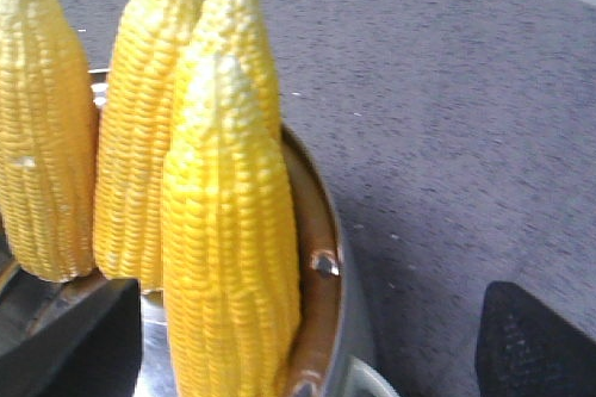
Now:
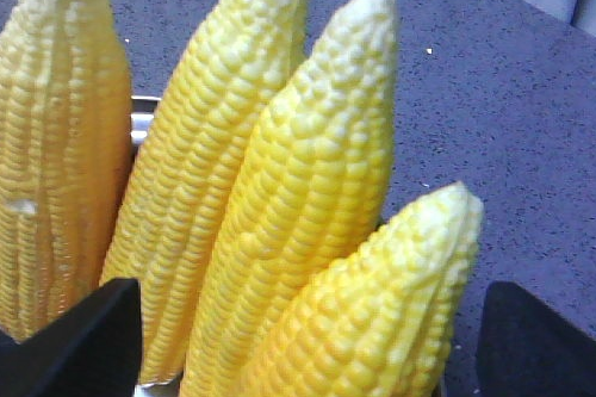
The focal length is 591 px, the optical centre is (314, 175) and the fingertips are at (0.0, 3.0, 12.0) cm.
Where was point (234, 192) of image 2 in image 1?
[172, 124]
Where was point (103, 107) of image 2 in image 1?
[68, 78]
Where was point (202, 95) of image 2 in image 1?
[137, 57]
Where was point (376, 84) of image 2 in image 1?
[247, 29]
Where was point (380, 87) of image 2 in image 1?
[252, 31]
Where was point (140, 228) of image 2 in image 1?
[114, 165]
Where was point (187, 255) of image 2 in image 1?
[153, 180]
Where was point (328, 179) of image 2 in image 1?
[228, 100]
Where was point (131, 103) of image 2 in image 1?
[90, 75]
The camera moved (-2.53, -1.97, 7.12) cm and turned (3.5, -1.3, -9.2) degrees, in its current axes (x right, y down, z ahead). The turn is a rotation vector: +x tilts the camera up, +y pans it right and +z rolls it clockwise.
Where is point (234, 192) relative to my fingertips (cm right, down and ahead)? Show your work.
In image 1: (172, 124)
Lens distortion: small
With the camera's turn undone = (172, 124) rotated by (-3.5, 1.3, 9.2) degrees = (194, 139)
Disparity in y = 139 - 192 = -53 px
Pixels from centre = 139 - 175 = -36 px
Depth = (focal length * move down - pixels from centre * move ahead) / disparity = (591 * (-1.97) - (-36) * 7.12) / (-53) = (-1164.27 - (-256.32)) / (-53) = -907.95 / (-53) = 17.1 cm
Right of the camera = (x - centre x) * depth / focal length = (234 - 314) * 17.1 / 591 = -2.3 cm
Down from the camera = (y - centre y) * depth / focal length = (192 - 175) * 17.1 / 591 = 0.5 cm
Offset = (right, down, depth) - fingertips = (-2.3, 0.5, 17.1) - (0.0, 3.0, 12.0) = (-2.3, -2.5, 5.1) cm
If I closed now, would that point be between the fingertips? no
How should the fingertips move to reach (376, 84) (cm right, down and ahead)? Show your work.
In image 1: (247, 29)
Lens distortion: small
With the camera's turn undone = (247, 29) rotated by (-3.5, 1.3, 9.2) degrees = (282, 59)
Disparity in x = 282 - 376 = -94 px
Pixels from centre = 282 - 314 = -32 px
Depth = (focal length * move right - pixels from centre * move ahead) / disparity = (591 * (-2.53) - (-32) * 7.12) / (-94) = (-1495.23 - (-227.84)) / (-94) = -1267.39 / (-94) = 13.5 cm
Right of the camera = (x - centre x) * depth / focal length = (376 - 314) * 13.5 / 591 = 1.4 cm
Down from the camera = (y - centre y) * depth / focal length = (84 - 175) * 13.5 / 591 = -2.1 cm
Offset = (right, down, depth) - fingertips = (1.4, -2.1, 13.5) - (0.0, 3.0, 12.0) = (1.4, -5.1, 1.5) cm
If I closed now, would that point be between the fingertips? no
